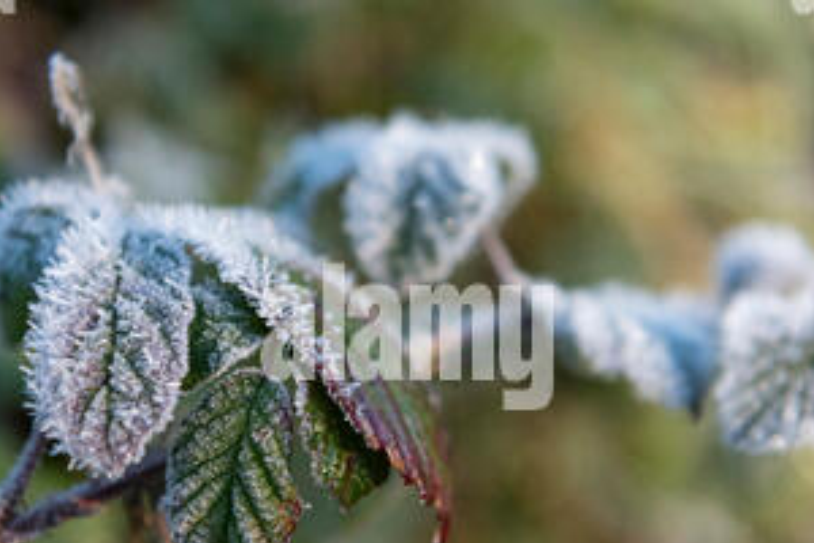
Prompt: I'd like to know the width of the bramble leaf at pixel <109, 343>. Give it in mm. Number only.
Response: 23

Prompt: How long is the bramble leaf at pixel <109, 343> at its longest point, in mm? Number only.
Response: 35

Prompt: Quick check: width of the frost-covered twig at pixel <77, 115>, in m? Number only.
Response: 0.005

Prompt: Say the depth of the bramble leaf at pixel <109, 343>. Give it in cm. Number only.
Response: 23.7

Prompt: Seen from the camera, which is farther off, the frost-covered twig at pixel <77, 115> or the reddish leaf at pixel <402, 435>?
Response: frost-covered twig

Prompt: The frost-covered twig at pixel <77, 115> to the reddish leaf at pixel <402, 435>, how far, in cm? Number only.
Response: 8.9

